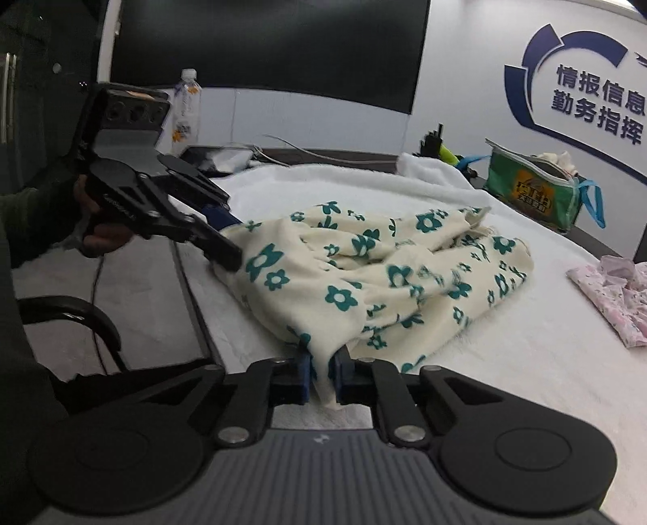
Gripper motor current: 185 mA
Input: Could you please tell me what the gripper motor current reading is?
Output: It is 185 mA.
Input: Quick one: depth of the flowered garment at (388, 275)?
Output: 19.0cm
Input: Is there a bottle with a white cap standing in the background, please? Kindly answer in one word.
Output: Yes
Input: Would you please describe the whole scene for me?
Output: A cream cloth with a teal flower pattern lies crumpled on a table covered in white fabric, with a black gripper in the foreground and a second hand-held one reaching in from the left. Behind it are a clear bottle, a green pouch and a bit of pink patterned fabric at the right edge. A large dark screen and a white wall with a blue emblem and Chinese lettering fill the background.
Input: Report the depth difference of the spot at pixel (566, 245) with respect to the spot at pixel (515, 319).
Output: 22.9cm
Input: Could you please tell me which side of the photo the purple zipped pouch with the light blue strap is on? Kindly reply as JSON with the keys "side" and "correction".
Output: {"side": "right", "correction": "The pouch with the light blue strap is green, not purple."}
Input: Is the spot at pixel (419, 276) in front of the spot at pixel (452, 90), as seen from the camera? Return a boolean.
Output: true
